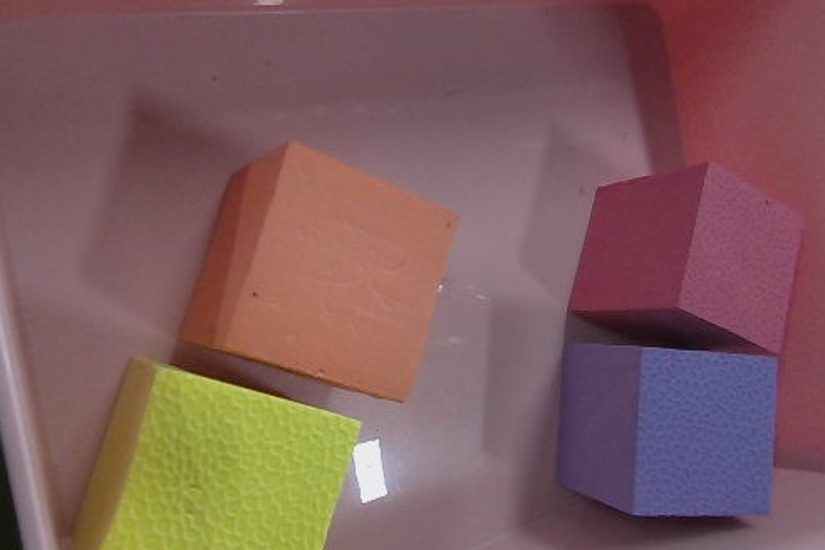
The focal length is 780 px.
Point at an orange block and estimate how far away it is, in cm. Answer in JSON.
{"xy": [327, 257], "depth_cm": 22.8}
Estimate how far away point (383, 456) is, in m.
0.30
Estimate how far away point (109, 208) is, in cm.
25.8
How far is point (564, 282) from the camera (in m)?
0.34
